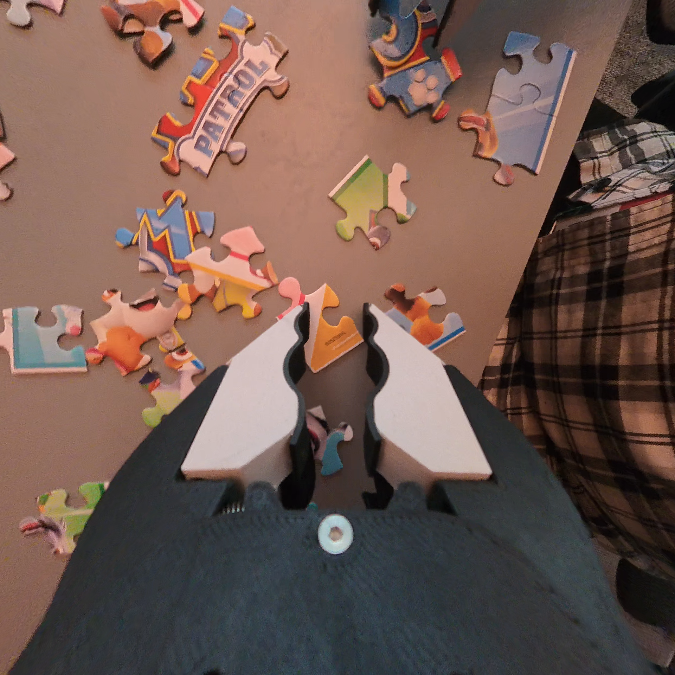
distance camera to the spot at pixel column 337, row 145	150 mm
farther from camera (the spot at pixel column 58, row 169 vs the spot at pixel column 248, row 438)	the spot at pixel column 58, row 169
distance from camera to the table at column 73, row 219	144 mm
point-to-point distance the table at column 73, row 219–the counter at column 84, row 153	33 mm
